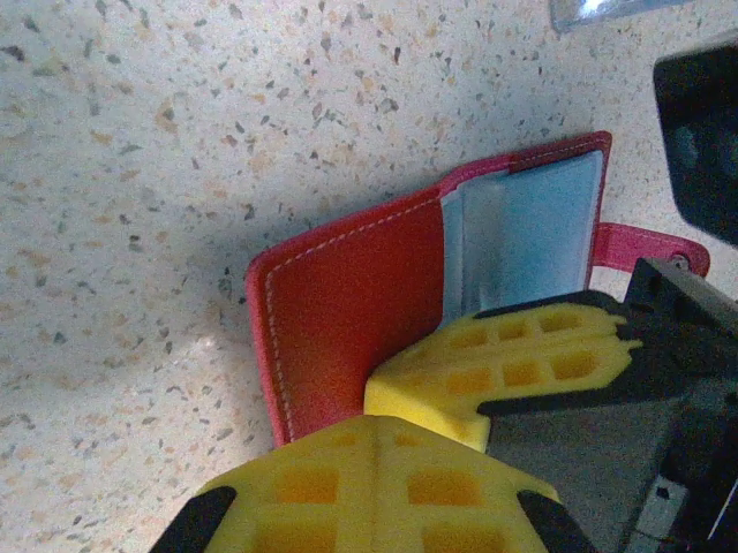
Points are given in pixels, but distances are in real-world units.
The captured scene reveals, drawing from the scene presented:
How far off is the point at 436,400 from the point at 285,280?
1.70 inches

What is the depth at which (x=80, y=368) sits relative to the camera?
9.0 cm

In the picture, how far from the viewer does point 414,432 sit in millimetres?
80

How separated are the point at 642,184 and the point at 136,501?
0.240 m

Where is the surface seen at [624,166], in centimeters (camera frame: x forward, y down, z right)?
(19.9, -4.9, 11.4)

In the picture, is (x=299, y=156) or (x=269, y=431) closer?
(x=299, y=156)

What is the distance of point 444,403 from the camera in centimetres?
9.9

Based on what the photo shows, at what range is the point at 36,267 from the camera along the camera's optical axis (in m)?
0.080

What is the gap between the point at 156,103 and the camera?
8.2 cm

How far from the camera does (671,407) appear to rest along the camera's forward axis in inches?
3.23

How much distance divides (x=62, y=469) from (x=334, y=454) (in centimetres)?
6.5

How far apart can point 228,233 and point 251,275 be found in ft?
0.039

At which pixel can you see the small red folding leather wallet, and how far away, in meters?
(346, 310), 0.115 meters

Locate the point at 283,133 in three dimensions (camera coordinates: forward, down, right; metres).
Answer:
(0.099, -0.032, -0.019)

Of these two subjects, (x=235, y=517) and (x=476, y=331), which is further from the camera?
(x=476, y=331)

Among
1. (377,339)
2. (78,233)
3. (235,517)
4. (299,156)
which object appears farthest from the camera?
(377,339)

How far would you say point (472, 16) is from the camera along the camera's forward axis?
119 mm

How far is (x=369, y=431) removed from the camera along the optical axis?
3.17 inches
